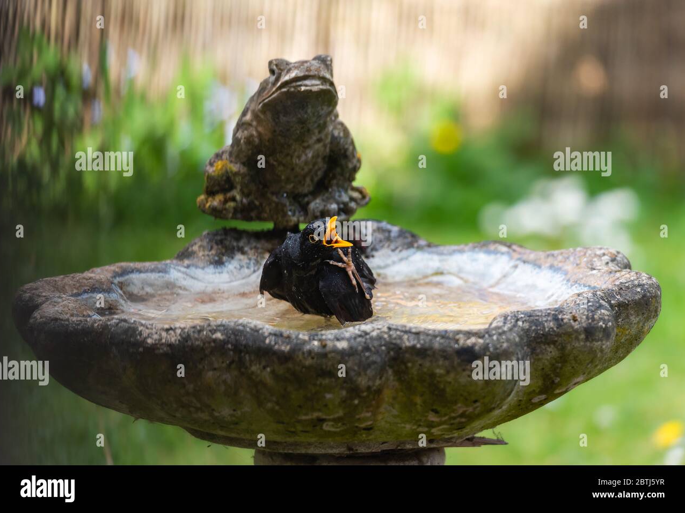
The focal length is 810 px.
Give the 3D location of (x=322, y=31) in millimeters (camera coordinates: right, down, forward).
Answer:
(-141, -1577, 5672)

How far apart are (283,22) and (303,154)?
299 cm

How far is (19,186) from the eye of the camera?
292cm

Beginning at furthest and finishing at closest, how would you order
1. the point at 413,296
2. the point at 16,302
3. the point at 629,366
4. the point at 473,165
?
the point at 473,165 → the point at 629,366 → the point at 413,296 → the point at 16,302

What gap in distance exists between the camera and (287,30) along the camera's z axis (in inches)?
218

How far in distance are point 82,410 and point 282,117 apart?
1.92 metres

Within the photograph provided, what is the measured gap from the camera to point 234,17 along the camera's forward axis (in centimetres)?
530

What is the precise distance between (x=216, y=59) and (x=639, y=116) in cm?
345

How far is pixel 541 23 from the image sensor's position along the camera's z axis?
6.28m

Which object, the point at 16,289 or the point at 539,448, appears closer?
the point at 16,289

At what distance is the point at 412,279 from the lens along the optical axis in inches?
119

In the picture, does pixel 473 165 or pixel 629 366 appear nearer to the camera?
pixel 629 366

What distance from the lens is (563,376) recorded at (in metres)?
2.00

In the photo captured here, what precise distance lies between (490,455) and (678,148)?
3214 mm

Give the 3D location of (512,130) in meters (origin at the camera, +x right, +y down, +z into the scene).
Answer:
(1.33, -0.99, 6.33)

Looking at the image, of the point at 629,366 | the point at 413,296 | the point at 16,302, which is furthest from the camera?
the point at 629,366

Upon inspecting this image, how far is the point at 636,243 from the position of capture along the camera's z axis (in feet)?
19.1

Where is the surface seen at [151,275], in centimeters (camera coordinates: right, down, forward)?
(-65, 7, 275)

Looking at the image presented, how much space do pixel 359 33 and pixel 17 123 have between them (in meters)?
3.34

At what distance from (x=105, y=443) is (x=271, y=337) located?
2.58 meters

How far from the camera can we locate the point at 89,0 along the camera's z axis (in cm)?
379

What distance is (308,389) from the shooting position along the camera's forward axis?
1817 mm

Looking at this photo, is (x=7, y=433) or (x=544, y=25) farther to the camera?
(x=544, y=25)
